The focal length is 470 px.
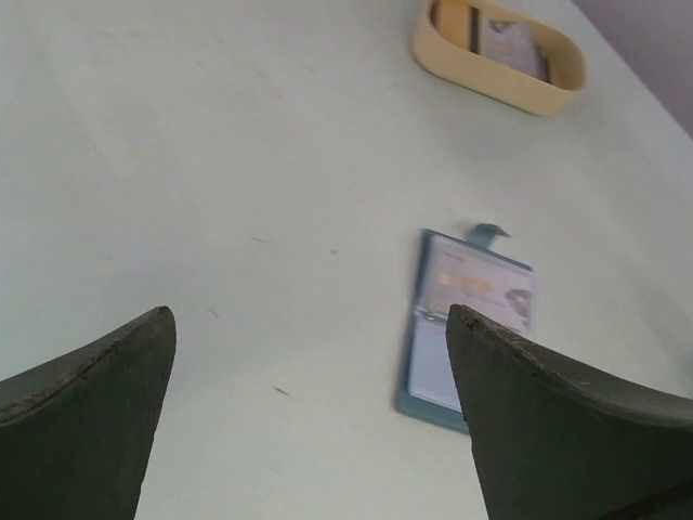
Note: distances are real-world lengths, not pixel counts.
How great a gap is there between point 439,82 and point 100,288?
390mm

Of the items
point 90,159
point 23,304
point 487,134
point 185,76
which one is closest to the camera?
point 23,304

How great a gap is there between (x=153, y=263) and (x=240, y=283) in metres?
0.063

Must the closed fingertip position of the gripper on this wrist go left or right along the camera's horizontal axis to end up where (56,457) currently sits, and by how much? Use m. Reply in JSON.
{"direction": "left", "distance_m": 0.039}

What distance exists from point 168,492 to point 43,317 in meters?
0.133

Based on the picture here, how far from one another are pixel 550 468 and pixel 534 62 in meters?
0.511

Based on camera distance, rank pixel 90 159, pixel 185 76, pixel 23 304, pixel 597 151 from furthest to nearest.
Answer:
pixel 597 151 > pixel 185 76 > pixel 90 159 > pixel 23 304

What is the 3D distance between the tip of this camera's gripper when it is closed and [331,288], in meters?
0.205

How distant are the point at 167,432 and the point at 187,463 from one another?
22 mm

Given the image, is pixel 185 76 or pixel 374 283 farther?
pixel 185 76

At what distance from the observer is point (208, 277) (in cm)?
32.6

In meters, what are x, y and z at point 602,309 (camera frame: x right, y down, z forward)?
(0.230, 0.045, 0.434)

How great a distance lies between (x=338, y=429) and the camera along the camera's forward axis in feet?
1.018

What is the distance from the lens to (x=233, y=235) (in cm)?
34.7

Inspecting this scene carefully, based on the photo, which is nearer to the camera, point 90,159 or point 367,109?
point 90,159

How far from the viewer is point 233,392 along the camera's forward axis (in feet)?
0.979

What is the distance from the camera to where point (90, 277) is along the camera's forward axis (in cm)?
30.0

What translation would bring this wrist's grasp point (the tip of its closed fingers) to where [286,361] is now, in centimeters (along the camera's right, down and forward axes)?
(-3.0, 5.2, 17.0)

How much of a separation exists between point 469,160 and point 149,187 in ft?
0.973

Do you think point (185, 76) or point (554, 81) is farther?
point (554, 81)

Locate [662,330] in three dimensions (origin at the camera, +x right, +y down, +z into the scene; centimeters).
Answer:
(28.9, 6.5, 44.5)

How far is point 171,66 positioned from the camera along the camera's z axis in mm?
398

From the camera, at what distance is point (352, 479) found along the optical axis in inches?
11.81

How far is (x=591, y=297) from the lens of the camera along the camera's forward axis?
0.435m

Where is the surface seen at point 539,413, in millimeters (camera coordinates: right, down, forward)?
(36, 29, 91)

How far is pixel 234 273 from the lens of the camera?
1.096 ft

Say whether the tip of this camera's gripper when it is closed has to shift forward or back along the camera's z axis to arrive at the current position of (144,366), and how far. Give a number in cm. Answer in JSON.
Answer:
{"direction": "back", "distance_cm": 3.1}
